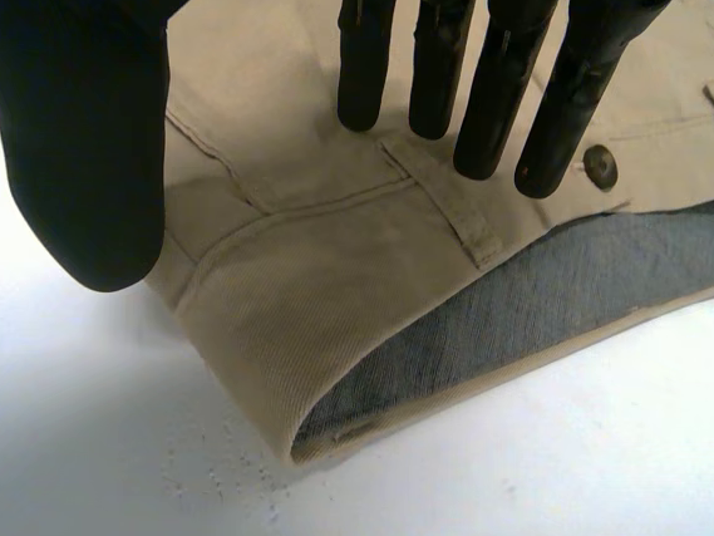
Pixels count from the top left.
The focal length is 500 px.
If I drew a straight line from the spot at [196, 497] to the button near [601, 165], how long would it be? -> About 7.0 inches apart.
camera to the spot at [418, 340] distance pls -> Somewhere near 5.4 inches.
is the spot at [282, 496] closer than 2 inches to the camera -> nope
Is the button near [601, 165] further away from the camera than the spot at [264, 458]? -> yep
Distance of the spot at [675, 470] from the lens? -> Roughly 5.9 inches from the viewpoint.
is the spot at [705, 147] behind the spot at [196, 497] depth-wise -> yep
